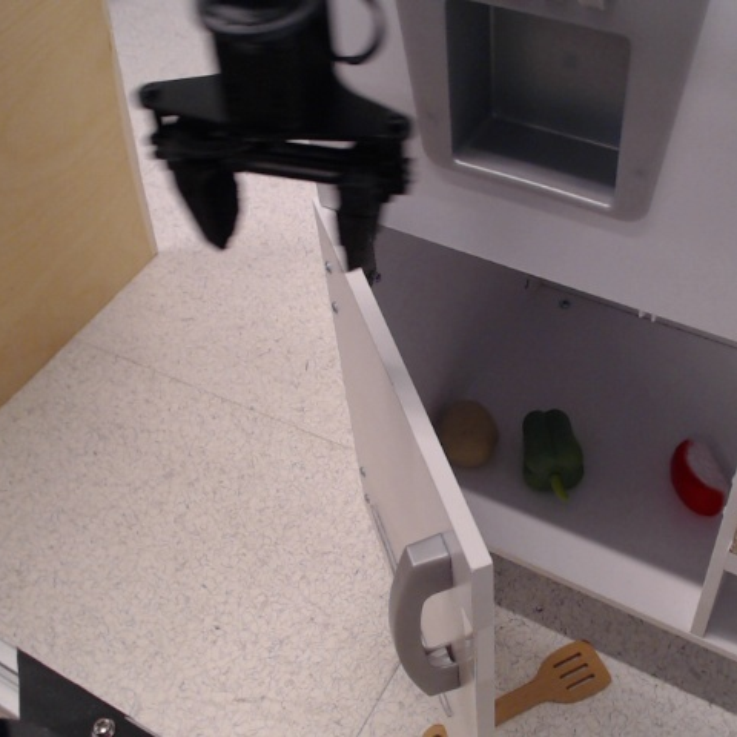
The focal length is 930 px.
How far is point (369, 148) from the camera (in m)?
0.35
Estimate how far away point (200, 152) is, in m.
0.35
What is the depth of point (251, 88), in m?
0.32
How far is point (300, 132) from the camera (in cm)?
33.4
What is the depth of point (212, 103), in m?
0.34
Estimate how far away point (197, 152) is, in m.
0.35
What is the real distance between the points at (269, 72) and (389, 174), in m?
0.06
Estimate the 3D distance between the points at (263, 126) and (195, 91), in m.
0.04
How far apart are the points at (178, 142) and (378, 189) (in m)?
0.08
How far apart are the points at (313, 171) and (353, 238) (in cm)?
3.0
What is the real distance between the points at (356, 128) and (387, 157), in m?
0.02
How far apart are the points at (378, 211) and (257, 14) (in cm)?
8.6
